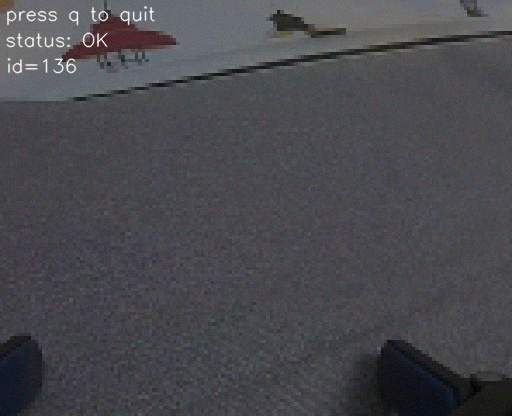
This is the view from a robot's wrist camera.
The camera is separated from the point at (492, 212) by 22.0 cm.
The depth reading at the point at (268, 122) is 26.7 cm.
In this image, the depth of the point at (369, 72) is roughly 33.3 cm.
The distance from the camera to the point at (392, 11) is 42.9 cm.
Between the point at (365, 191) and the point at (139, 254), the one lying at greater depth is the point at (365, 191).
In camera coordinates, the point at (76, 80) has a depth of 29.6 cm.
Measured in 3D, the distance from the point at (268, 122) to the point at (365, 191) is 7.1 cm.
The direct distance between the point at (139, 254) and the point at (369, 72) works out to 22.2 cm.
